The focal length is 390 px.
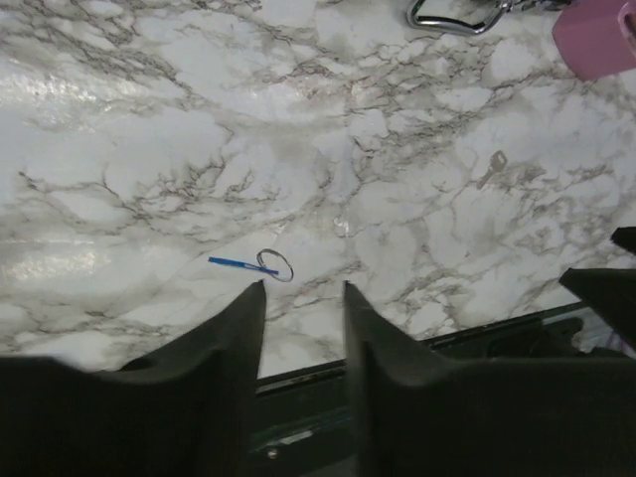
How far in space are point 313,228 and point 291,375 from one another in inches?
6.59

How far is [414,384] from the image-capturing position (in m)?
0.042

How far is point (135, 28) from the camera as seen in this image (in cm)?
28.7

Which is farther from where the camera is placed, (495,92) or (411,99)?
(495,92)

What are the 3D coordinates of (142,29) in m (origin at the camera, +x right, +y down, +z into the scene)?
(-0.134, -0.161, 0.289)

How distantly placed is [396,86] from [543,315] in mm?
425

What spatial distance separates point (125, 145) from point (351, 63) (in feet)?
0.693

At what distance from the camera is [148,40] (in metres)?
0.292

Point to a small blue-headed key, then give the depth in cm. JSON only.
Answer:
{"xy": [241, 264], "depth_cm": 37.1}

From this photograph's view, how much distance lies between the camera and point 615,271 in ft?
0.822

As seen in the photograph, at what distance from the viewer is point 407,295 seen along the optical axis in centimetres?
46.6

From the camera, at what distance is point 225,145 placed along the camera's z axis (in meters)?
0.335

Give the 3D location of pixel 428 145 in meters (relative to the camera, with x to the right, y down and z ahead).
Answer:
(0.117, -0.106, 0.420)

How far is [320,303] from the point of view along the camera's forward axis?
41.8 centimetres

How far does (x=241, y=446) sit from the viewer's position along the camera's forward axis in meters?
0.104

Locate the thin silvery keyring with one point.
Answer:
(276,264)

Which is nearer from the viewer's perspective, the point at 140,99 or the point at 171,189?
the point at 140,99

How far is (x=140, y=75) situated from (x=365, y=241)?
25.8 cm

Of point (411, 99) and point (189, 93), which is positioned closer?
point (189, 93)
